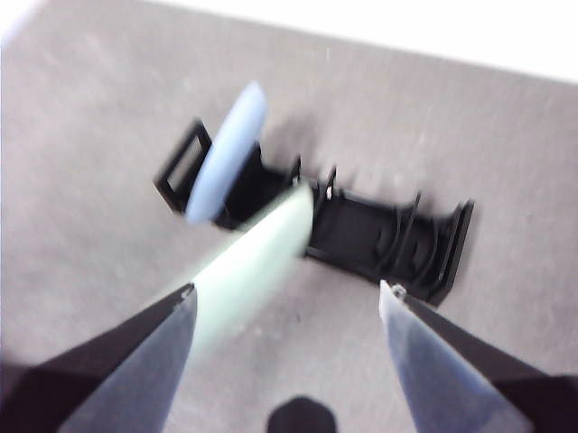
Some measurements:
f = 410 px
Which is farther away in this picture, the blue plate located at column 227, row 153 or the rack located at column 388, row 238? the rack
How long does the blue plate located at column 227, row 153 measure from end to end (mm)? 178 mm
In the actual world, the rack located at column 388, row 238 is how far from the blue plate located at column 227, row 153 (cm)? 24.8 cm
